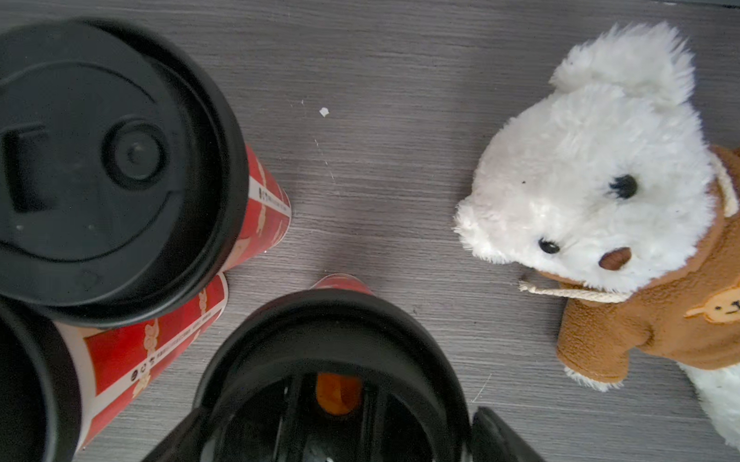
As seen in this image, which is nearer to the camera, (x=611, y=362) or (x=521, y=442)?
(x=521, y=442)

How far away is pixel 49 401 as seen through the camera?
8.6 centimetres

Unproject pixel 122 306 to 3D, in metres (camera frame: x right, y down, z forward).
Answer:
(-0.078, 0.022, 0.090)

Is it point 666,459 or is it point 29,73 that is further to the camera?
point 666,459

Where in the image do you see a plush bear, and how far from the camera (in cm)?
(590,183), 17.8 cm

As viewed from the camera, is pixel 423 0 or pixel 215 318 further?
pixel 423 0

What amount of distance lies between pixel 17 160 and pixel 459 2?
1.025ft

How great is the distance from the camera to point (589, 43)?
0.189 metres

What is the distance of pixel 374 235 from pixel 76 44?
21.4 cm

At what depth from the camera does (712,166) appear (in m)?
0.184

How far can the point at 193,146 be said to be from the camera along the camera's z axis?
83 millimetres

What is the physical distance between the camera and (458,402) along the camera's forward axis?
0.089 m

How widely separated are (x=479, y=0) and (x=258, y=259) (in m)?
0.281

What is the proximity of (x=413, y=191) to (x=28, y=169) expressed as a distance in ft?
0.769

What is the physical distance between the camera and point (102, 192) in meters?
0.077

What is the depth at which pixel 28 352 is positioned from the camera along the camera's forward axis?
0.279 feet

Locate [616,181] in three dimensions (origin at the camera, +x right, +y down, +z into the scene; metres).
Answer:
(0.129, -0.024, 0.176)

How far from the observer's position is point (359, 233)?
268 millimetres
